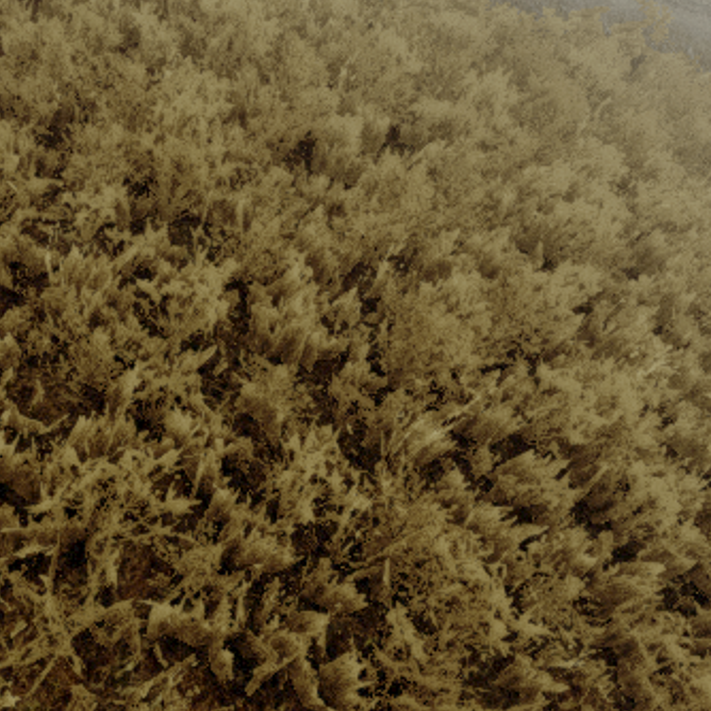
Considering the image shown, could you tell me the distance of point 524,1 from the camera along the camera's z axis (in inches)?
350

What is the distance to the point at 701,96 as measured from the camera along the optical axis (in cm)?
869

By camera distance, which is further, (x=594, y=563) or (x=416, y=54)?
(x=416, y=54)

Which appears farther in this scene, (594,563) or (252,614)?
(594,563)

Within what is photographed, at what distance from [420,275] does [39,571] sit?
3.18 m

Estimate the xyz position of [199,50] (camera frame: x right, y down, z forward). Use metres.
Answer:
(-1.35, -2.65, 5.54)

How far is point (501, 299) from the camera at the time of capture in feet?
16.6

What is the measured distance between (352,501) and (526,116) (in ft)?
17.6

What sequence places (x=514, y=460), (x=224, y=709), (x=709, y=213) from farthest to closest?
1. (x=709, y=213)
2. (x=514, y=460)
3. (x=224, y=709)

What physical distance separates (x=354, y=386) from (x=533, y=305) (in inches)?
63.6

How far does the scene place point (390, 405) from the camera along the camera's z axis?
3.83m

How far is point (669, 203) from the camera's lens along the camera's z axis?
21.0 ft

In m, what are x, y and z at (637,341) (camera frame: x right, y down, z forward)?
(2.00, -0.13, 5.32)

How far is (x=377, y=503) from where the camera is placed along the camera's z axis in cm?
353

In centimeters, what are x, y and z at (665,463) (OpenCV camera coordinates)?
(189, 64, 469)

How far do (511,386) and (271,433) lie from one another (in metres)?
1.70

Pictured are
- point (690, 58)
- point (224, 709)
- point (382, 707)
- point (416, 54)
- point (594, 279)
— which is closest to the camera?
point (224, 709)

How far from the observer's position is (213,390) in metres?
3.77

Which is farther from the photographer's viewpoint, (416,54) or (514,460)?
(416,54)

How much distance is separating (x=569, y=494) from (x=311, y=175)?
286 cm

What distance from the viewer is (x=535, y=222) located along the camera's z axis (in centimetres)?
586

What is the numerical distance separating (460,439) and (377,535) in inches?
45.9

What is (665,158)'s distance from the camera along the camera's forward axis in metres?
7.28
